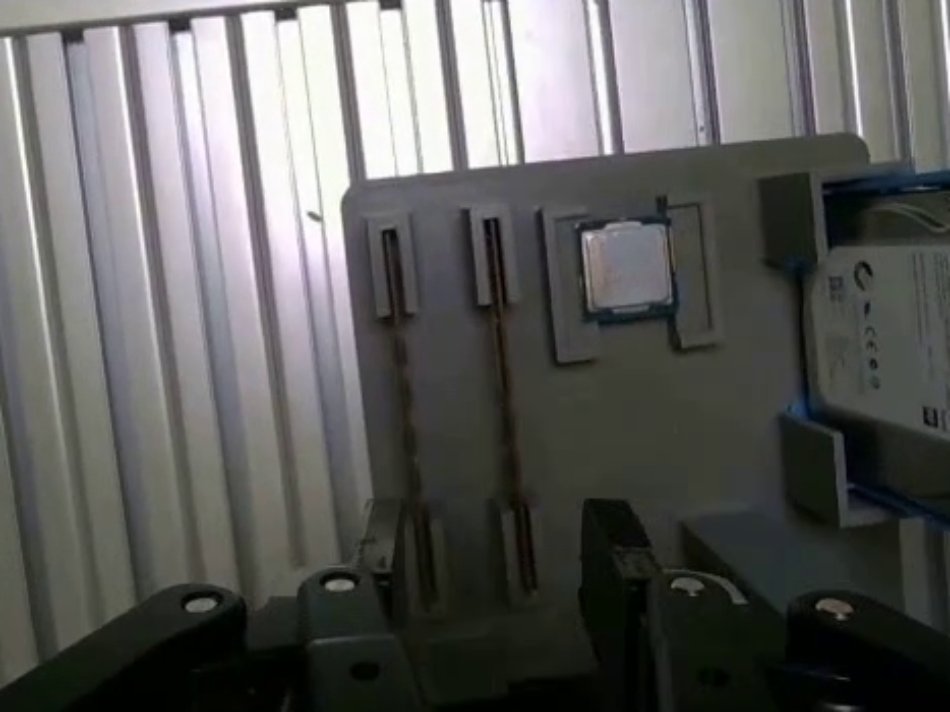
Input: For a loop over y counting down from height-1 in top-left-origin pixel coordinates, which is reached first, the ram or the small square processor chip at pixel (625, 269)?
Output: the ram
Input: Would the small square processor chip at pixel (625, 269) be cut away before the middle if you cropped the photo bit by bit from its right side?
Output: yes
